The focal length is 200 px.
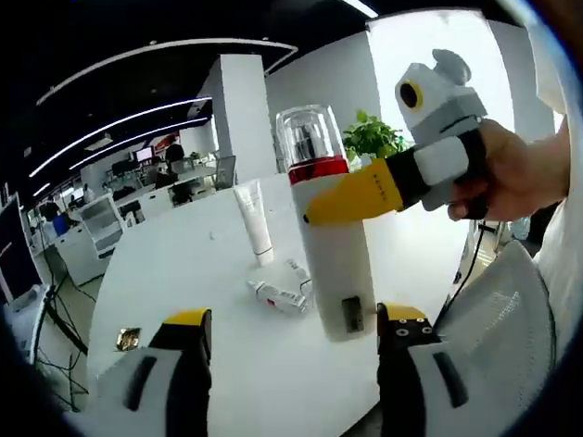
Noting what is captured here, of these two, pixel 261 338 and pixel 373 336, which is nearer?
pixel 373 336

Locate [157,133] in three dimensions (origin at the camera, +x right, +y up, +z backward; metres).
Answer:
(-3.510, 2.198, -3.855)

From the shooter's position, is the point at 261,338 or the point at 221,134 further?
the point at 221,134

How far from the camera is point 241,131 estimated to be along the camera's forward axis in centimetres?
264.5

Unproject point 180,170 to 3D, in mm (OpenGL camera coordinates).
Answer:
(-2145, 915, -3256)

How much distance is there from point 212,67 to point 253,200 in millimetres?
3458

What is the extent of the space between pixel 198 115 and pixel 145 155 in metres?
1.774

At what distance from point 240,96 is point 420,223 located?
2.936m

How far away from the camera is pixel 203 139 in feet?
14.829

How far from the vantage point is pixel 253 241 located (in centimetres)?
39.2

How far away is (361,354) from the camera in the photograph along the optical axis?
201mm

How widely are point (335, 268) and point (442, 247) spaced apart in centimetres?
41.2

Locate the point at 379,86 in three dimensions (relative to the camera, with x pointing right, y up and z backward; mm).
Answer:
(1127, 1701, -1907)

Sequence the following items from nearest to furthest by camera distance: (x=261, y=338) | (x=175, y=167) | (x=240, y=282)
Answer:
(x=261, y=338) → (x=240, y=282) → (x=175, y=167)

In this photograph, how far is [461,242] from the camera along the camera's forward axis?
1.147 ft

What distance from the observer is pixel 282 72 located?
3.021m

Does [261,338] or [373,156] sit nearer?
[261,338]

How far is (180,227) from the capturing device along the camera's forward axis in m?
0.698

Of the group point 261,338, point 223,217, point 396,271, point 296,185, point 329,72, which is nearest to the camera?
point 296,185

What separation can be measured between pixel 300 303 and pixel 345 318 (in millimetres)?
182

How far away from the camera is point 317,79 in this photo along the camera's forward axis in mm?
2540

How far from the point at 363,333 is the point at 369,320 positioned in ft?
0.033

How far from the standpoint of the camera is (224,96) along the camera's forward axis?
232.8cm
